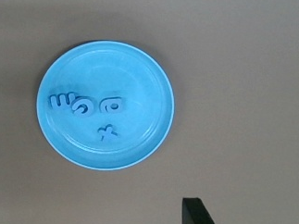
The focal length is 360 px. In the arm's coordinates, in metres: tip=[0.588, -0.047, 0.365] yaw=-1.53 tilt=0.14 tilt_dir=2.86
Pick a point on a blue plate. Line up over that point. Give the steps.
Blue plate: pixel (149, 87)
Where the gripper would land: (100, 54)
Offset right in the image ≈ 0.071 m
Offset up in the image ≈ -0.050 m
Image right, in the arm's axes = (cos(yaw), sin(yaw)) = (cos(-1.53), sin(-1.53)) = (0.041, -0.999)
Image up, in the arm's axes = (-sin(yaw), cos(yaw)) = (0.999, 0.041)
Move = offset right × image right + offset up × image up = 0.071 × (0.041, -0.999) + (-0.050) × (0.999, 0.041) = (-0.047, -0.073) m
Goal = tip + move = (0.588, -0.047) + (-0.047, -0.073) = (0.541, -0.120) m
Distance to move = √((-0.047)² + (-0.073)²) = 0.087 m
Lined up before the move (within 0.02 m)? 0.087 ≥ 0.02, so no
